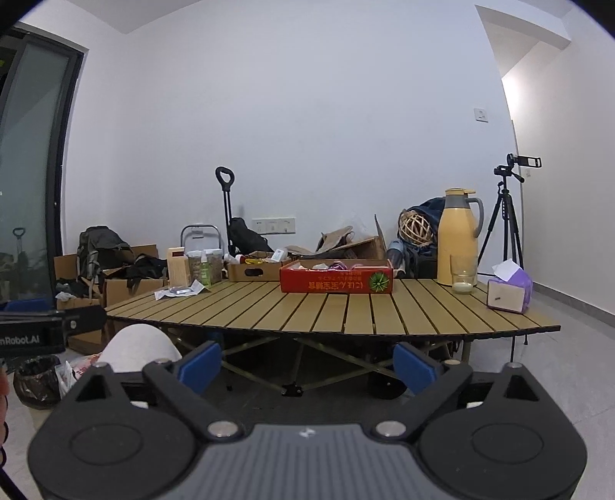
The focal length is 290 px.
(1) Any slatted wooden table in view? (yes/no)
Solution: yes
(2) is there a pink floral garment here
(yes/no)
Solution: no
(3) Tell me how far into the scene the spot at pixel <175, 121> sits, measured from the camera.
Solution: I'd say 1.62 m.
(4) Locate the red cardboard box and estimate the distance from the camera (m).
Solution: <336, 280>, 0.81 m
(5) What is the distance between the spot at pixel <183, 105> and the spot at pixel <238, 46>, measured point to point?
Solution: About 0.58 m.
